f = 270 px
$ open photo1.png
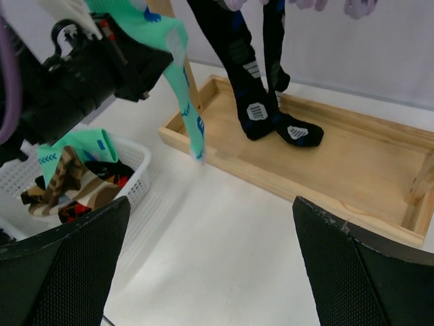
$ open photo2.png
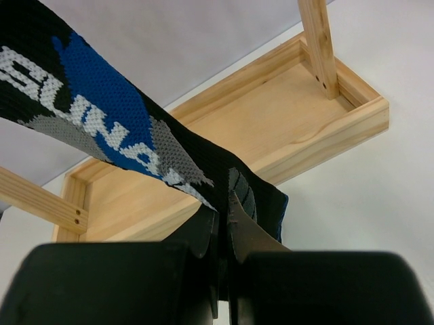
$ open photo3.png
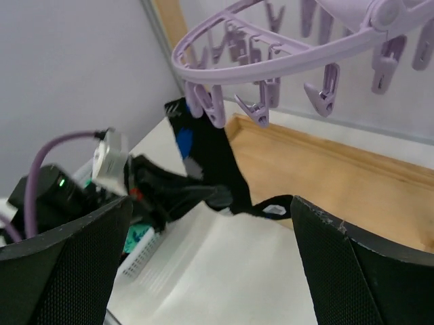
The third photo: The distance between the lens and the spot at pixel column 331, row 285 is ten centimetres.
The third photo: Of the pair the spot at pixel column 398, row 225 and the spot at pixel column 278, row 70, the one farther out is the spot at pixel column 398, row 225.
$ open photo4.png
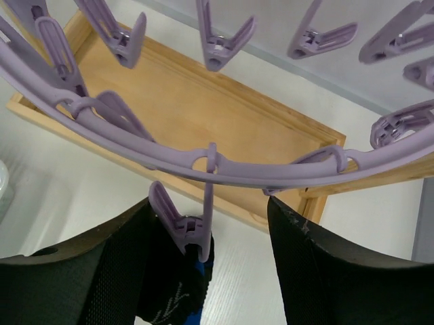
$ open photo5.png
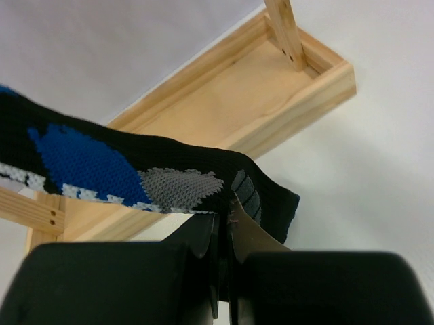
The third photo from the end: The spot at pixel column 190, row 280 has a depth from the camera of fifty-six centimetres.
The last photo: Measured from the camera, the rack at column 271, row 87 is forty-two centimetres away.
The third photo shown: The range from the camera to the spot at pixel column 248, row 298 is fifty-one centimetres.
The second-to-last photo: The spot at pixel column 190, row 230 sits sixteen centimetres from the camera.
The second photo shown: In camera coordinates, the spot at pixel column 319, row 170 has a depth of thirty-six centimetres.
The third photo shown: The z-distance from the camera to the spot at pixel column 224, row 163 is thirty-eight centimetres.
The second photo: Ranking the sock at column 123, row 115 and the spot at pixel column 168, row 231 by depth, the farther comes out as the spot at pixel column 168, row 231.
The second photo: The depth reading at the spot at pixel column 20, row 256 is fifty-seven centimetres.
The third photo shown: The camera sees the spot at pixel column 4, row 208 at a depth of thirty-five centimetres.
